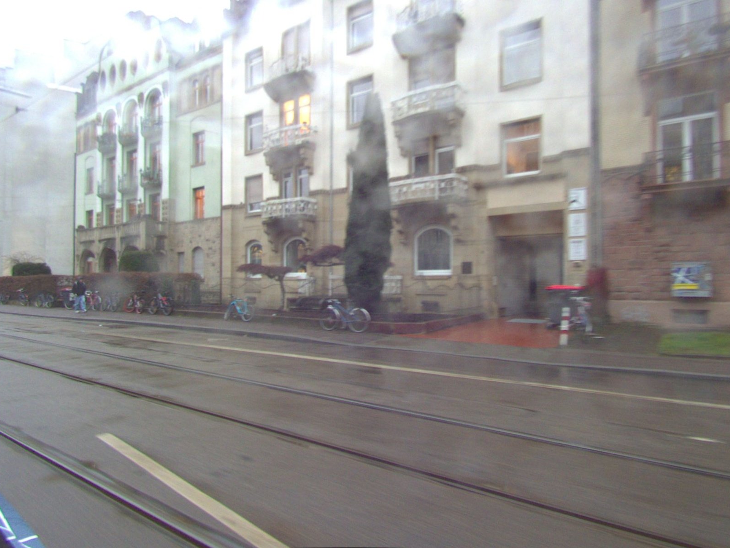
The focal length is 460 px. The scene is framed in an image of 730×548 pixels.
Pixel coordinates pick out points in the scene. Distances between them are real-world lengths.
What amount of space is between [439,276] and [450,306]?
4.48 feet

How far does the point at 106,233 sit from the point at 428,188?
77.7ft

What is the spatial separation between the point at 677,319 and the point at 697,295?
1.00m

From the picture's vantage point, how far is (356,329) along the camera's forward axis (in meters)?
13.7

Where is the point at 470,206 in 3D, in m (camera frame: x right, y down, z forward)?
(4.07, -2.56, 17.78)

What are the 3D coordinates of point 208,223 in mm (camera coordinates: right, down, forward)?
(-9578, -3017, 27626)

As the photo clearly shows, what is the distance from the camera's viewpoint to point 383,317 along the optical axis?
49.8ft

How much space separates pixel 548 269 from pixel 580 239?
10.0m

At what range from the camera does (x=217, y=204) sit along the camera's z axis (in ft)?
89.3

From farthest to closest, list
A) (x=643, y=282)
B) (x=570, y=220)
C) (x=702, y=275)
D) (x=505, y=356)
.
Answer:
(x=570, y=220), (x=643, y=282), (x=702, y=275), (x=505, y=356)

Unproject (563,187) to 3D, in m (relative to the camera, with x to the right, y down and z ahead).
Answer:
(6.88, -2.91, 16.00)

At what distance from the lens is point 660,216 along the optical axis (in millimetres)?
14583

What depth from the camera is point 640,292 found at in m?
14.8

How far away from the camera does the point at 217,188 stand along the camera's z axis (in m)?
27.3

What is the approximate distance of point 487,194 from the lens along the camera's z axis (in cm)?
1751

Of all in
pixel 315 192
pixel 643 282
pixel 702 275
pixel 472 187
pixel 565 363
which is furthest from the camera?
pixel 315 192

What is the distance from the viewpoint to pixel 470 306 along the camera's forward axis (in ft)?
57.9

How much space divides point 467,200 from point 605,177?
473 centimetres

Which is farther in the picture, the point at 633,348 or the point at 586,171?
the point at 586,171

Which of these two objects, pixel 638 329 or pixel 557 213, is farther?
pixel 557 213

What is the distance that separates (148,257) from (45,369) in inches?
691

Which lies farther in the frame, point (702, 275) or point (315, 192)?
point (315, 192)

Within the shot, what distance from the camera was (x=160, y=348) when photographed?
426 inches
